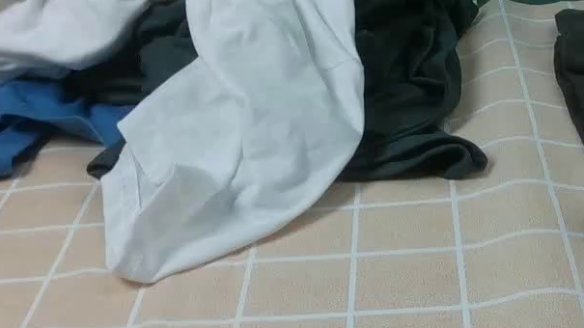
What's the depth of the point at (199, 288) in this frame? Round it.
39 centimetres

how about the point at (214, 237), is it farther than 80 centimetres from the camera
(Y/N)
N

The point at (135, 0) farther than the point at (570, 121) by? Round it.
8 centimetres

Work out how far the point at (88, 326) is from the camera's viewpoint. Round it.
38 centimetres

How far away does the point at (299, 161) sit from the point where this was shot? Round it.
43 centimetres

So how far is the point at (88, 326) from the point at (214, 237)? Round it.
7 centimetres

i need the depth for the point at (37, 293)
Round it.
41 centimetres

